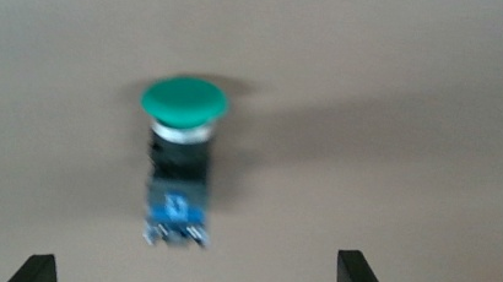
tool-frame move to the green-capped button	10 millimeters left / 50 millimeters up / 49 millimeters forward
